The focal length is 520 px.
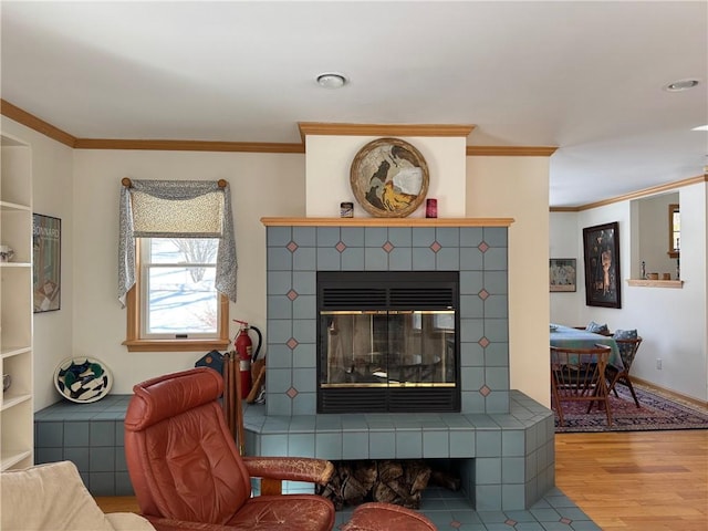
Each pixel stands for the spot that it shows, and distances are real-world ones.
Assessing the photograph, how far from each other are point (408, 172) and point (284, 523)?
2.36 metres

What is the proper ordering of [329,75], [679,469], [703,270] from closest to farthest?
[329,75] < [679,469] < [703,270]

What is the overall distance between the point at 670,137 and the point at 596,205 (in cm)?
408

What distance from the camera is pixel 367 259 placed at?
11.8 feet

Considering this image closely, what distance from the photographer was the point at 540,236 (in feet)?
14.1

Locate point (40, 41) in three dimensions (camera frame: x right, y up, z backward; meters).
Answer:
(-1.39, 0.99, -2.32)

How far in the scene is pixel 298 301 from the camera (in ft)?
11.7

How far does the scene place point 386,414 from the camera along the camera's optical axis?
3586 millimetres

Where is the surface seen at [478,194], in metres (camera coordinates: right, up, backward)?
(1.02, 0.58, -4.27)

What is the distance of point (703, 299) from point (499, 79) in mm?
4479

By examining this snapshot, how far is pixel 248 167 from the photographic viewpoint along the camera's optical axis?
419 centimetres

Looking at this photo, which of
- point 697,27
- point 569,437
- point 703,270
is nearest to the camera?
point 697,27

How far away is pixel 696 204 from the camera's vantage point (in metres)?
5.76

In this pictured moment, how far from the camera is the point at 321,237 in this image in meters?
3.58

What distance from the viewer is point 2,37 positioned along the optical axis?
226 cm

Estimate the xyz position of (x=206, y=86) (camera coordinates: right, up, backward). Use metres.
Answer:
(-0.82, 0.99, -2.90)

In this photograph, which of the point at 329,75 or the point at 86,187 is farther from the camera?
the point at 86,187

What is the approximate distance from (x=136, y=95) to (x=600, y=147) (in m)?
3.54

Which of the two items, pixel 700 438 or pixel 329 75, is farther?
pixel 700 438

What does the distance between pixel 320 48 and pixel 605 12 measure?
119cm

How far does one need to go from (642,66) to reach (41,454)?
14.0 feet

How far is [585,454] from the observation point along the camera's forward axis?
433 centimetres
